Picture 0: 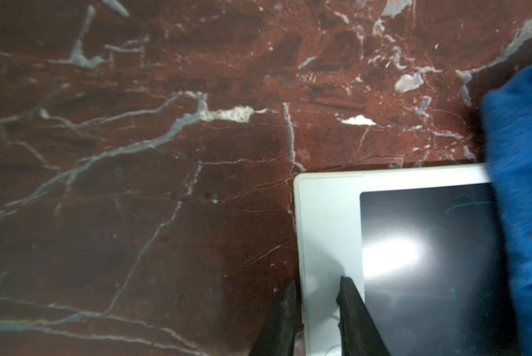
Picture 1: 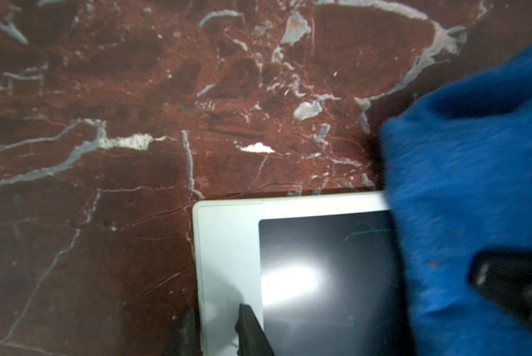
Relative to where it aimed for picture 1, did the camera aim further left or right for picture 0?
left
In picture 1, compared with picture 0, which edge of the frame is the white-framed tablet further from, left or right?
right
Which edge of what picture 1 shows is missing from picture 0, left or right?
right
